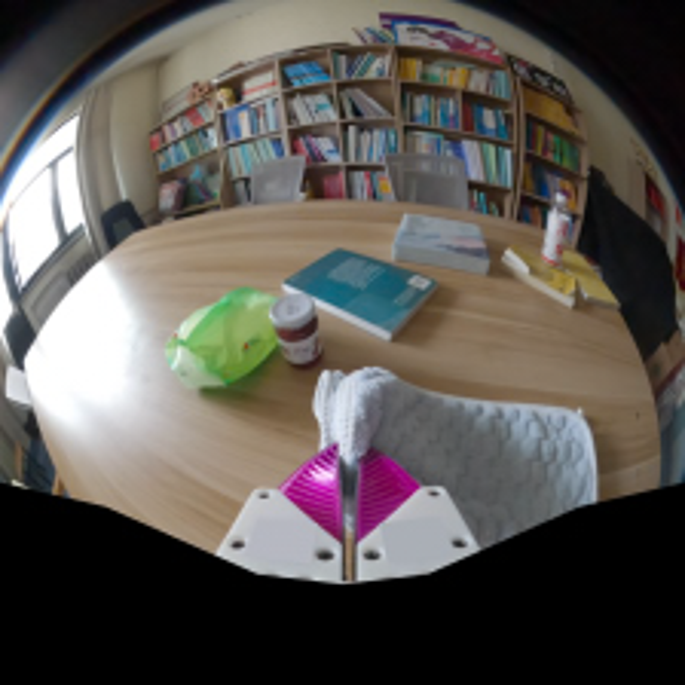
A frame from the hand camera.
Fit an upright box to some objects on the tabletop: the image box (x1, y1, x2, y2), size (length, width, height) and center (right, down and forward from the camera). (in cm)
- glass jam jar: [269, 294, 321, 367], [5.3, 4.9, 9.3], [-5.5, -0.5, 34.8] cm

